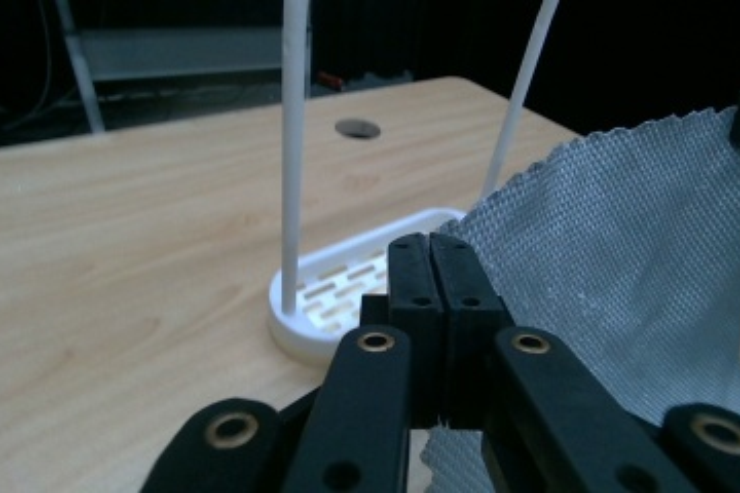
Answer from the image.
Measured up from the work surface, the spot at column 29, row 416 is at 0 millimeters.
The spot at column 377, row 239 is 23 millimeters above the work surface.
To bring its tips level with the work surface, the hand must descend 134 millimeters.
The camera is 210 millimeters above the work surface.
